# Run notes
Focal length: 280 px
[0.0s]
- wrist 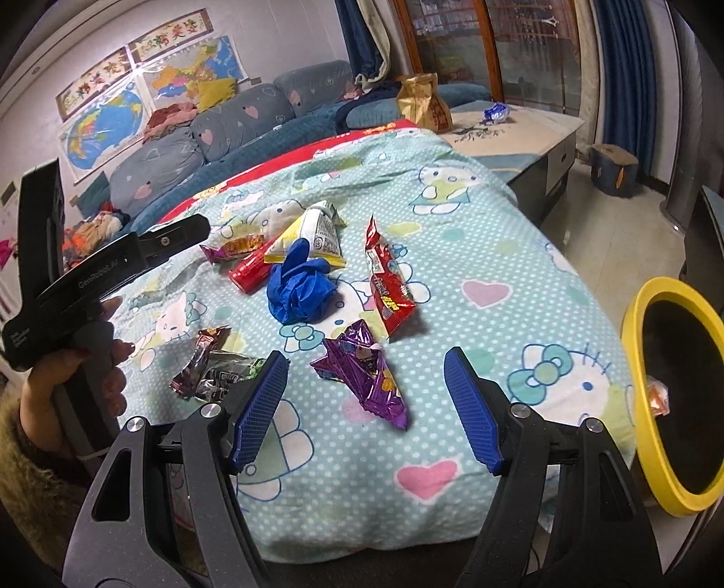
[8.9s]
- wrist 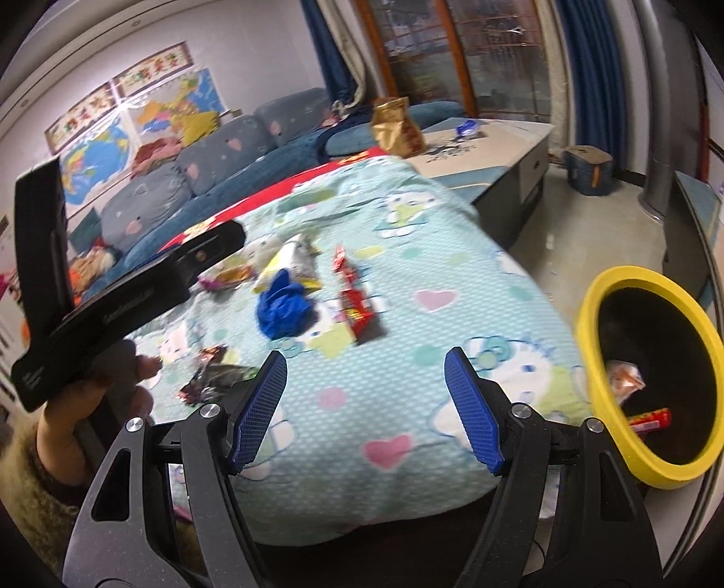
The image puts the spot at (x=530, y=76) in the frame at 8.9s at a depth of 54.2 inches.
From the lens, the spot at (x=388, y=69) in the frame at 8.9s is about 83.5 inches away.
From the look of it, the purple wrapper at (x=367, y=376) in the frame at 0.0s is 5.7 inches from the camera.
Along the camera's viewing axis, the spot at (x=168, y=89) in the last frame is 68.8 inches out.
